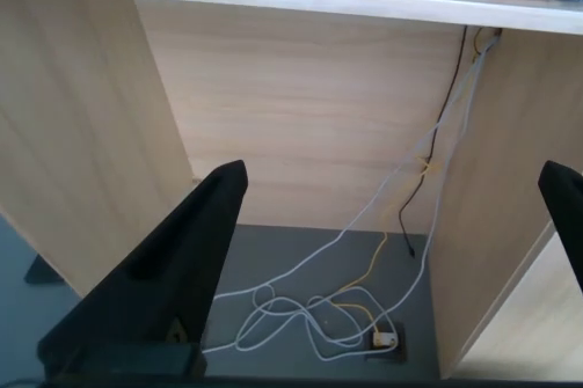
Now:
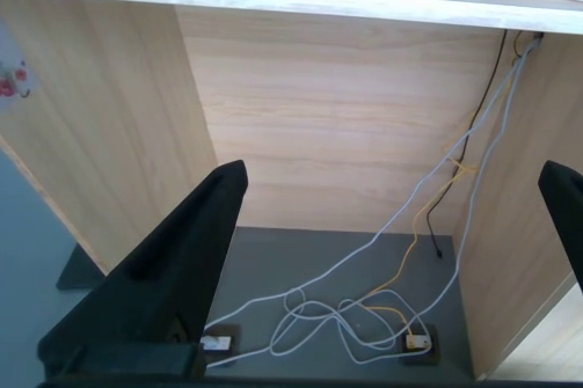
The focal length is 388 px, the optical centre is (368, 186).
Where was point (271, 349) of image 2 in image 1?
[237, 344]
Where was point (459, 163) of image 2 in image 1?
[426, 161]
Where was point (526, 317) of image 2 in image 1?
[481, 315]
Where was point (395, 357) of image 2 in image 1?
[362, 354]
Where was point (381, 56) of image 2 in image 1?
[344, 52]
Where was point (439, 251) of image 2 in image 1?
[412, 250]
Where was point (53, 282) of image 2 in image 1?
[21, 275]
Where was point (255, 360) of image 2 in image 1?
[222, 356]
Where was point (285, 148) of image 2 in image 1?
[254, 144]
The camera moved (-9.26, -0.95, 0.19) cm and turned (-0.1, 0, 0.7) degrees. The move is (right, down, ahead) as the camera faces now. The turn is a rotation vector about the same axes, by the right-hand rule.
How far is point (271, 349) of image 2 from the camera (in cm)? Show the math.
In image 1: (237, 344)
Lens distortion: small
With the camera's turn undone = (237, 344) rotated by (0.1, 0, -0.7) degrees = (239, 345)
Disparity in x = 239 − 271 = -32 px
Pixels from centre = 239 − 368 = -129 px
Depth = (focal length × move right − pixels from centre × move ahead) ÷ disparity = (388 × (-9.26) − (-129) × 0.19) ÷ (-32) = (-3592.88 − (-24.51)) ÷ (-32) = -3568.37 ÷ (-32) = 111.5 cm
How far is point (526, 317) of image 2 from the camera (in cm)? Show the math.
In image 1: (481, 315)
Lens distortion: small
With the camera's turn undone = (481, 315) rotated by (0.1, 0, -0.7) degrees = (482, 313)
Disparity in x = 482 − 526 = -44 px
Pixels from centre = 482 − 368 = 114 px
Depth = (focal length × move right − pixels from centre × move ahead) ÷ disparity = (388 × (-9.26) − 114 × 0.19) ÷ (-44) = (-3592.88 − 21.66) ÷ (-44) = -3614.54 ÷ (-44) = 82.1 cm
